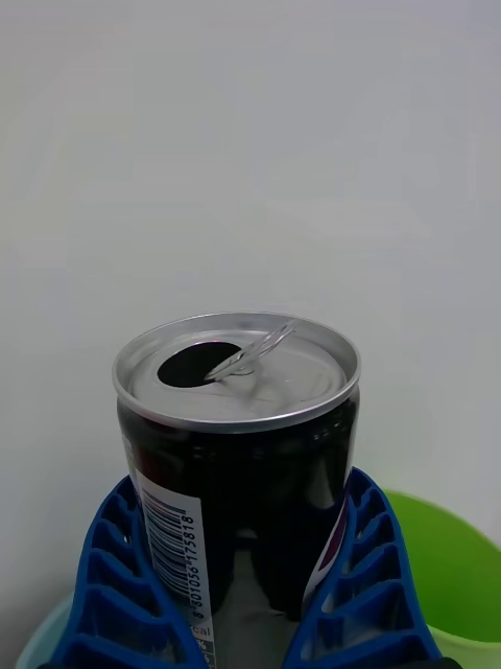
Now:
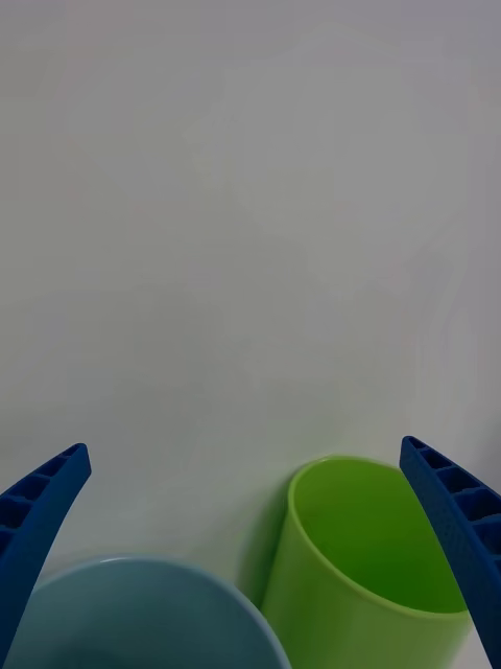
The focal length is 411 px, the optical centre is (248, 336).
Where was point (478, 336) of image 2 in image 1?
out of view
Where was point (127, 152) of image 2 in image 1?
[206, 213]
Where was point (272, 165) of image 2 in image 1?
[322, 222]
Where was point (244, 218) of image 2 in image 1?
[297, 266]
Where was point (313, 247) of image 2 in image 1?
[355, 291]
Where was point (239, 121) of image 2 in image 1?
[295, 187]
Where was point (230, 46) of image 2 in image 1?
[290, 130]
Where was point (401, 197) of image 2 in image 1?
[436, 248]
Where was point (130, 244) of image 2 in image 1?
[204, 285]
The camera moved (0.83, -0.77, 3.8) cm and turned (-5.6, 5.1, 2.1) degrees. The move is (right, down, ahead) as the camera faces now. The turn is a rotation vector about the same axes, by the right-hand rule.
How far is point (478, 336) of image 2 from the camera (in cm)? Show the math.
In image 1: out of view, so can't triangulate
Estimated depth ≈ 49.1 cm
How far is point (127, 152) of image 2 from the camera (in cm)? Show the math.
In image 1: (206, 213)
Lens distortion: small
Corrected for the turn = (206, 213) rotated by (5.6, -5.1, -2.1) degrees = (161, 168)
Parallax in x = 161 - 127 = 34 px
Pixels from centre = 161 - 248 = -87 px
Depth = (focal length · move right - pixels from centre · move ahead) / parallax = (411 · 0.83 - (-87) · 3.8) / 34 = (341.13 - (-330.6)) / 34 = 671.73 / 34 = 19.8 cm
